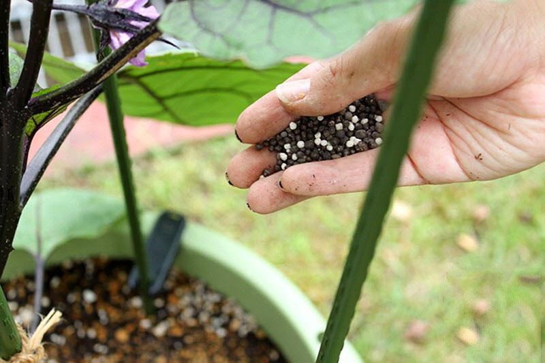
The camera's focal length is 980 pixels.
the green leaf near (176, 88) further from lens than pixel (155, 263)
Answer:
No
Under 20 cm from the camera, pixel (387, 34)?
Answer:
No
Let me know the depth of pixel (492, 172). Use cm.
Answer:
55
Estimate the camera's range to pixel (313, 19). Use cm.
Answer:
38
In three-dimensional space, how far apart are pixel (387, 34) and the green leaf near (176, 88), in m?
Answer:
0.16
